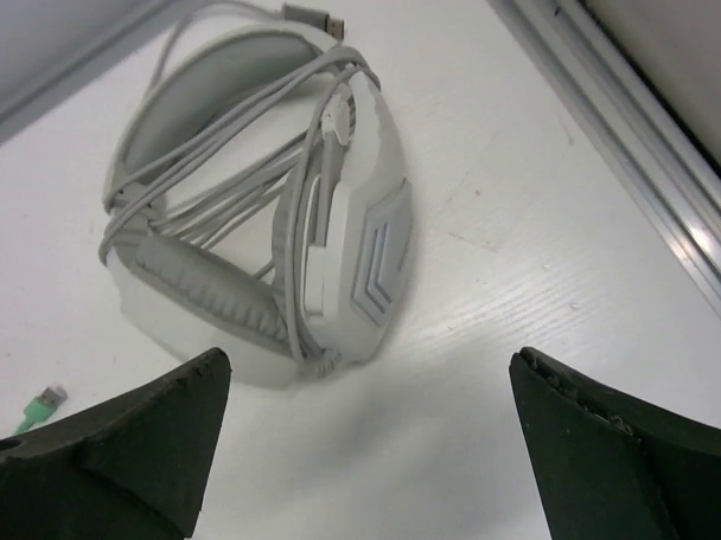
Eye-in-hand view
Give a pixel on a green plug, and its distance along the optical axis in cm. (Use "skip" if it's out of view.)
(39,409), 32 cm
